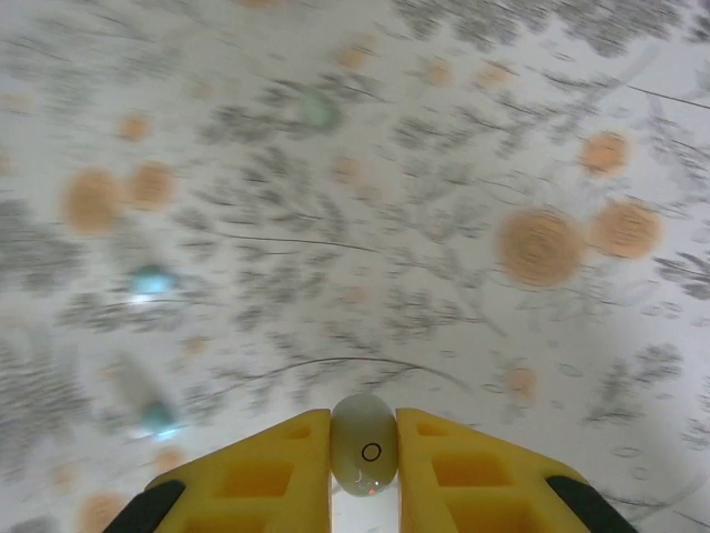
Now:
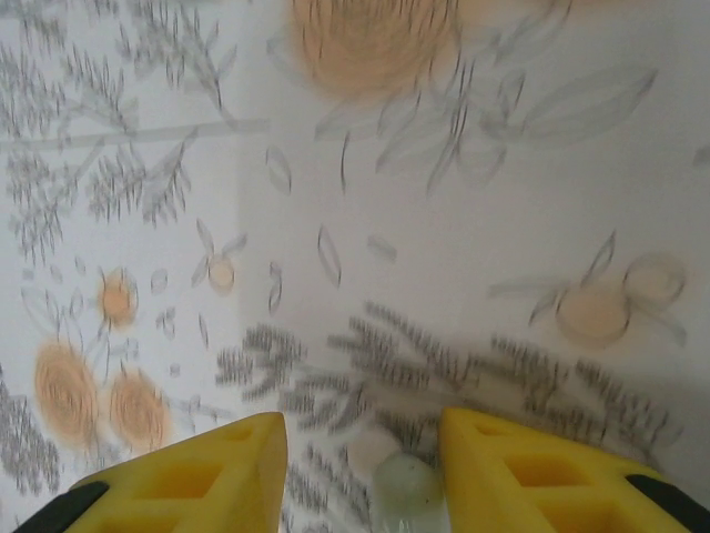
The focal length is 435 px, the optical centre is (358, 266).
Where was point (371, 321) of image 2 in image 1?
[275, 86]
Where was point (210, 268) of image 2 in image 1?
[195, 90]
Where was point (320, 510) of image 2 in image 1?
[262, 182]
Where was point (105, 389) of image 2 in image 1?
[124, 183]
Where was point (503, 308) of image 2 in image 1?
[322, 63]
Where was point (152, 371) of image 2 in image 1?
[159, 157]
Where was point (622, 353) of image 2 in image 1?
[361, 65]
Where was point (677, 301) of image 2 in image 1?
[371, 44]
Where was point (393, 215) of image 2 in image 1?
[278, 43]
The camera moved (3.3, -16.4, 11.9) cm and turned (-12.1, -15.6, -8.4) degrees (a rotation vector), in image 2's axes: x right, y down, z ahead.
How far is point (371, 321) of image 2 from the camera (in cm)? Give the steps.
In image 1: (275, 86)
Lens distortion: small
Without the rotation = (275, 86) rotated by (12.1, 15.6, 8.4) degrees = (429, -35)
Disparity in y = -35 - 321 = -356 px
Pixels from centre = -35 - 266 = -301 px
Depth = (focal length * move down - pixels from centre * move ahead) / disparity = (435 * (-16.4) - (-301) * 11.9) / (-356) = (-7134 - (-3581.9)) / (-356) = -3552.1 / (-356) = 10.0 cm
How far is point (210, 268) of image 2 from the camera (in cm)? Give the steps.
In image 1: (195, 90)
Lens distortion: small
Without the rotation = (195, 90) rotated by (12.1, 15.6, 8.4) degrees = (344, -30)
Disparity in y = -30 - 268 = -298 px
Pixels from centre = -30 - 266 = -296 px
Depth = (focal length * move down - pixels from centre * move ahead) / disparity = (435 * (-16.4) - (-296) * 11.9) / (-298) = (-7134 - (-3522.4)) / (-298) = -3611.6 / (-298) = 12.1 cm
